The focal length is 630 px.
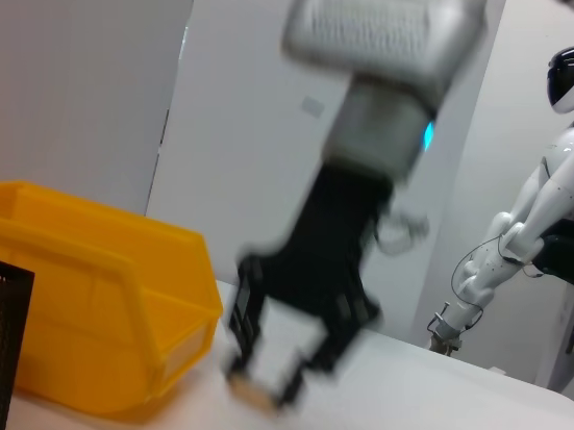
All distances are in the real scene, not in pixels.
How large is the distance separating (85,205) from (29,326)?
0.15m

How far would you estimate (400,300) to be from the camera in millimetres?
865

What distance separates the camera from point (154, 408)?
19.05 inches

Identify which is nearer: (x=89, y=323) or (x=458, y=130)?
(x=89, y=323)

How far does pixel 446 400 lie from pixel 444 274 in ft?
6.43

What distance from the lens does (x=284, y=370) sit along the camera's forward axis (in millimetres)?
623

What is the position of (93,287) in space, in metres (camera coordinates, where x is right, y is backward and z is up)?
(-0.130, -0.426, -0.049)

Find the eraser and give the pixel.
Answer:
(249, 389)

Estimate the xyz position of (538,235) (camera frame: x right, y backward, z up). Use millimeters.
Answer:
(732, -1891, -60)

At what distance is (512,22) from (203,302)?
220.3cm

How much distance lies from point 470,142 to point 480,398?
1918 millimetres

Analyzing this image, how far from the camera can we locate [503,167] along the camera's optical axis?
247.0cm

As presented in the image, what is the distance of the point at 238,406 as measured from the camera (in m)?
0.52

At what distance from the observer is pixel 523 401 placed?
71.3 cm

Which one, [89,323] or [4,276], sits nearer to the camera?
[4,276]

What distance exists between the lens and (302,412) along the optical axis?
1.774 ft

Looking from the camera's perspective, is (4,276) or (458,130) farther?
(458,130)

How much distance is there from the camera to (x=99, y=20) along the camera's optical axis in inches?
26.31
